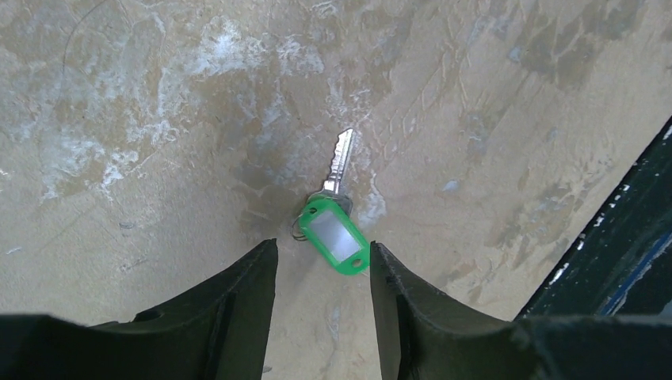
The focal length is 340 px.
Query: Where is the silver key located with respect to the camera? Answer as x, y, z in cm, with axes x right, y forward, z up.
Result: (-0.5, 17.2, 0.2)
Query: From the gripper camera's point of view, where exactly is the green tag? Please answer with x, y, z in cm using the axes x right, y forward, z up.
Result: (-0.7, 17.0, -1.7)
